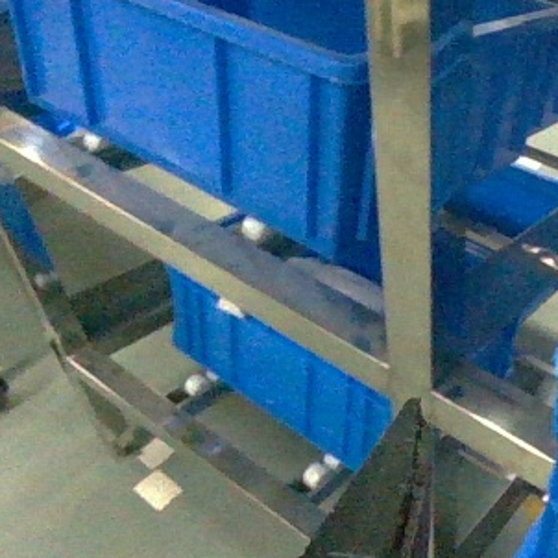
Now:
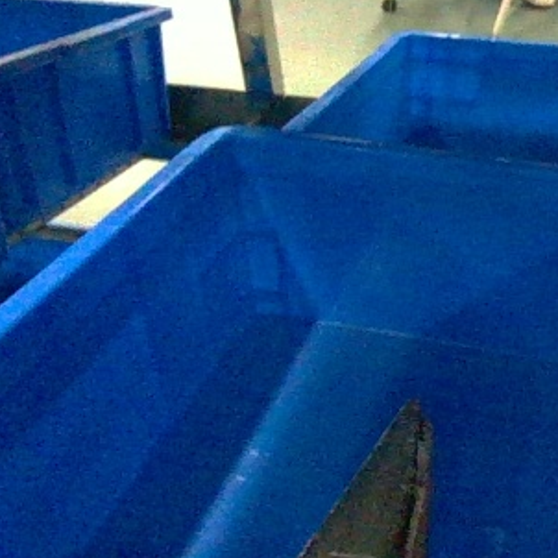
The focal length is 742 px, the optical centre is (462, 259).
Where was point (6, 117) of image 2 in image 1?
[556, 44]
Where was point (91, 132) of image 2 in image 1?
out of view
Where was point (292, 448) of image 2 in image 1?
out of view
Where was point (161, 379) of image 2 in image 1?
out of view
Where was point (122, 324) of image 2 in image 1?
out of view
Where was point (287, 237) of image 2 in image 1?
out of view
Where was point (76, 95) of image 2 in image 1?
out of view
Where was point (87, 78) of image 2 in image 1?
out of view
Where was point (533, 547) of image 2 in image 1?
out of view
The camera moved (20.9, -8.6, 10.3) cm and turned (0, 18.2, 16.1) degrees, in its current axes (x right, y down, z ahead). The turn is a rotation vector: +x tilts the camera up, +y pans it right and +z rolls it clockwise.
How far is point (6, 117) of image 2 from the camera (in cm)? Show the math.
Match in image 1: (556, 44)
Lens distortion: small
With the camera's turn undone = (556, 44) rotated by (0, -18.2, -16.1) degrees = (256, 55)
Parallax in x = 256 - 6 = 250 px
Pixels from centre = 256 - 462 = -206 px
Depth = (focal length * move right - pixels from centre * move ahead) / parallax = (742 * 20.9 - (-206) * 10.3) / 250 = (15507.8 - (-2121.8)) / 250 = 17629.6 / 250 = 70.5 cm
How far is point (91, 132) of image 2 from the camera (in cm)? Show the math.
Match in image 1: out of view, so can't triangulate
Depth ≈ 84.8 cm
